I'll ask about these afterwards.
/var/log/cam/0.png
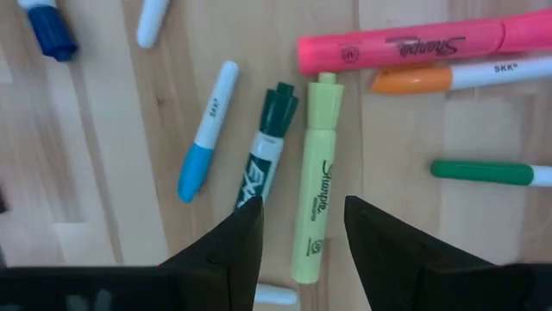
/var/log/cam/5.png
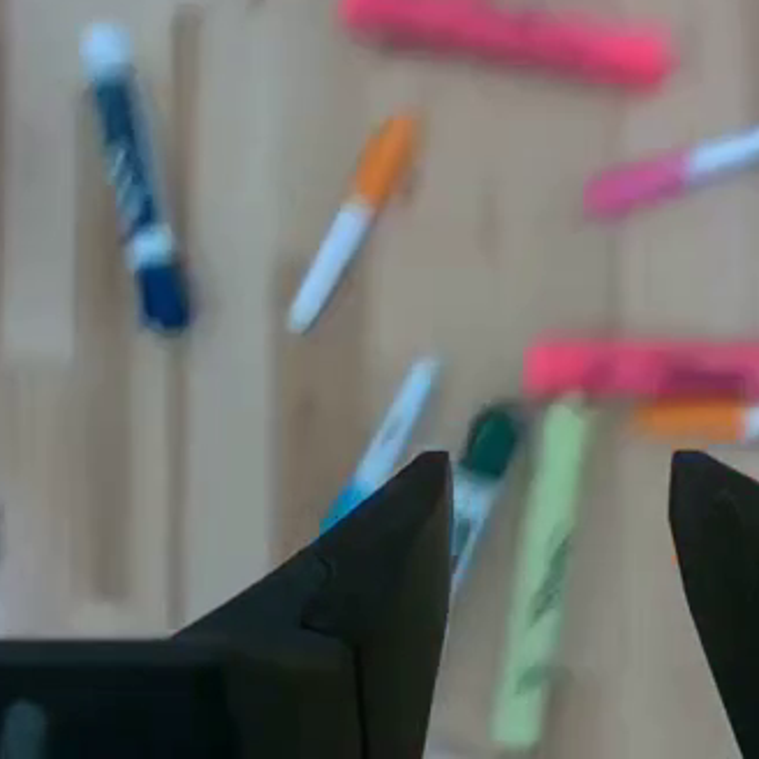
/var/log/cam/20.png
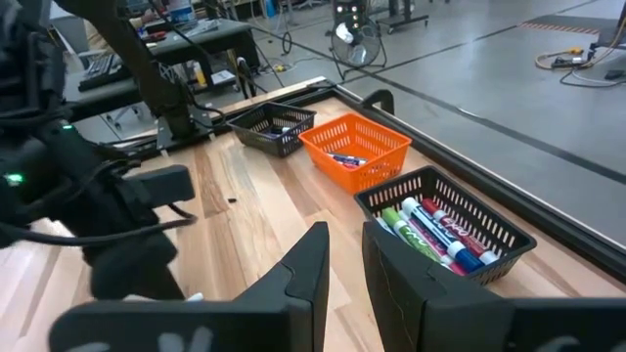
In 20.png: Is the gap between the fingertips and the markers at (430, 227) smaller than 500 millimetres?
Yes

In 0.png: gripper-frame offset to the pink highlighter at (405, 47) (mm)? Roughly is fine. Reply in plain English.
The fingertips will meet the pink highlighter at (405, 47) after a gripper-frame move of 51 millimetres right, 58 millimetres up and 47 millimetres forward.

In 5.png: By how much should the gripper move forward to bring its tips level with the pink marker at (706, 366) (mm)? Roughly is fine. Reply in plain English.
Moving straight along its axis, the tool tip reaches the level of the pink marker at (706, 366) after 135 millimetres.

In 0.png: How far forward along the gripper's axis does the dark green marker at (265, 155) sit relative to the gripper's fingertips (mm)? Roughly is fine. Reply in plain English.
The forward offset of the dark green marker at (265, 155) from the gripper's fingertips along the gripper's pointing direction is 49 millimetres.

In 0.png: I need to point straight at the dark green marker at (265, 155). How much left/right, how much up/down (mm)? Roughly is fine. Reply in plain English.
Lining the jaws up with the dark green marker at (265, 155) requires a translation of 17 millimetres left and 2 millimetres up.

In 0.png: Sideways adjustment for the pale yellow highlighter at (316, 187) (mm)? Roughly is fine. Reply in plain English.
Taken left-right from the claw, the pale yellow highlighter at (316, 187) is located 11 millimetres right.

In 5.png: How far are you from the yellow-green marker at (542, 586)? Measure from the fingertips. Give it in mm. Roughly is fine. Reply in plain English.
From the fingertips, the distance to the yellow-green marker at (542, 586) comes to 160 millimetres.

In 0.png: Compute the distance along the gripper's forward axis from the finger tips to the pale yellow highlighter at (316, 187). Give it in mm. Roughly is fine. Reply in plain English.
The approach depth from the fingertips to the pale yellow highlighter at (316, 187) is about 42 millimetres.

